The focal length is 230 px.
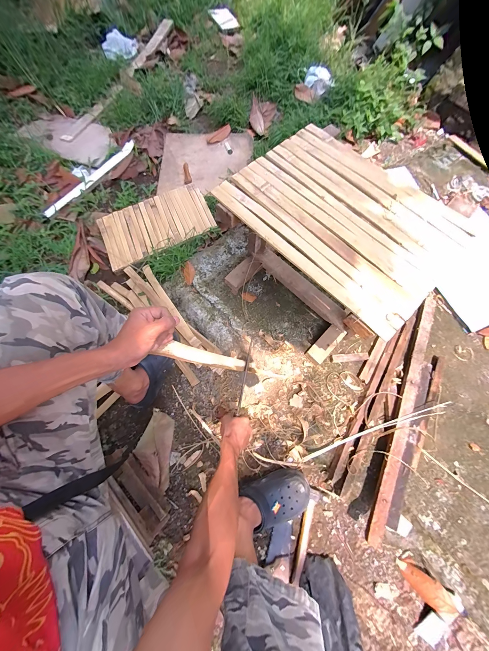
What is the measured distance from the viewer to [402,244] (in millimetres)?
504

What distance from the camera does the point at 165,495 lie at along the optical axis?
701 millimetres

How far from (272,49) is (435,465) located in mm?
2157

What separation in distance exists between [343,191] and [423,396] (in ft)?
2.10

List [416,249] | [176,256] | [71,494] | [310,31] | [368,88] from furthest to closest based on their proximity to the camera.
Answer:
[310,31], [368,88], [176,256], [416,249], [71,494]

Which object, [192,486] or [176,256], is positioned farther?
[176,256]

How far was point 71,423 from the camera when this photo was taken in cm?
40.5

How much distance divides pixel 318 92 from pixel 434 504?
183.1 centimetres

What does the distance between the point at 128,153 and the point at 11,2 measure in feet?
4.12

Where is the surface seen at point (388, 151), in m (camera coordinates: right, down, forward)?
(0.730, -0.882, 1.168)

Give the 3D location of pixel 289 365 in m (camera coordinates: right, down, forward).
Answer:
(0.153, 0.138, 0.783)

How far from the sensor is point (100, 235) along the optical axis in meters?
1.01

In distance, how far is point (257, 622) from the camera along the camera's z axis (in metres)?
0.39

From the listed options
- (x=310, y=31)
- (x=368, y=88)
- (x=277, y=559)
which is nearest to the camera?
(x=277, y=559)

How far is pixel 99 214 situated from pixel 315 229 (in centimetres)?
101.3

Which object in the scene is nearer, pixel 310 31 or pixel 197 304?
pixel 197 304

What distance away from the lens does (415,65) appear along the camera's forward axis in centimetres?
125.4

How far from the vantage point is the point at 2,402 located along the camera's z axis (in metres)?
0.31

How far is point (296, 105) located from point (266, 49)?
0.49 m

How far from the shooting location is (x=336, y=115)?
111.3 cm

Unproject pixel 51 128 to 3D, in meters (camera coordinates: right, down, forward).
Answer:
(-1.044, -1.065, 1.243)

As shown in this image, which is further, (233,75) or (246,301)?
(233,75)

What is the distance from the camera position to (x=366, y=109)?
1.14 meters
